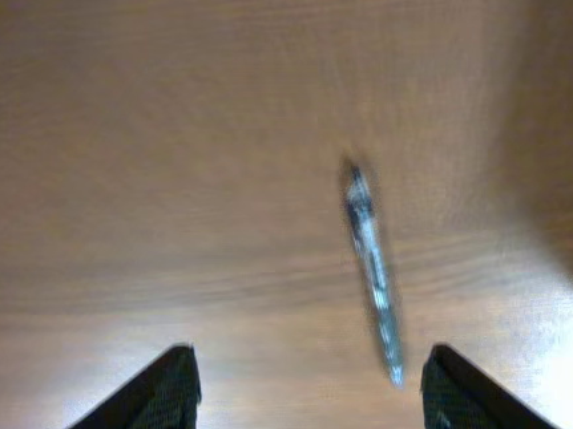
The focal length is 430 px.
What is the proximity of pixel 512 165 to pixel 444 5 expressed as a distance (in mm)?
100

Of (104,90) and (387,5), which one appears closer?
(387,5)

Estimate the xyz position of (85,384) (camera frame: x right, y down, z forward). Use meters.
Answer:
(-0.139, 0.119, 0.311)

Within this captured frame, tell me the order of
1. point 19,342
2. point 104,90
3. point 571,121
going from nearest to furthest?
point 571,121, point 104,90, point 19,342

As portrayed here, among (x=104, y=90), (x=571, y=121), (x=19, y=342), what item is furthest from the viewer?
(x=19, y=342)

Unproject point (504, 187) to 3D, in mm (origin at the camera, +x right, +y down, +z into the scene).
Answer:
(130, -16, 247)

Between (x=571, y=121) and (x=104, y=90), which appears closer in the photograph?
(x=571, y=121)

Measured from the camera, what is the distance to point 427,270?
0.262m

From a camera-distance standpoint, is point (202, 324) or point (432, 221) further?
point (202, 324)

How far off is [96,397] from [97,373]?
1.9cm

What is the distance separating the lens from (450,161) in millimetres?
250

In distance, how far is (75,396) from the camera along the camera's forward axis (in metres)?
0.314

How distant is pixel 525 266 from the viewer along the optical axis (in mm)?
253

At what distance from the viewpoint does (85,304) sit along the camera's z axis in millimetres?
301

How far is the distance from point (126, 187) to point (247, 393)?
0.158 meters

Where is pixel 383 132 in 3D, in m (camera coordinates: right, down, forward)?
(0.058, -0.049, 0.253)

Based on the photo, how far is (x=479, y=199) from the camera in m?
0.251

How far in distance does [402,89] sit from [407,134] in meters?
0.026

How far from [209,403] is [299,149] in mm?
183

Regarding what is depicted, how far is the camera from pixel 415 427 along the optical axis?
0.921 ft

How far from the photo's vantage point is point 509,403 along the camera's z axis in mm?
63

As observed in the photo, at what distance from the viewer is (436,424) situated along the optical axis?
0.084 metres
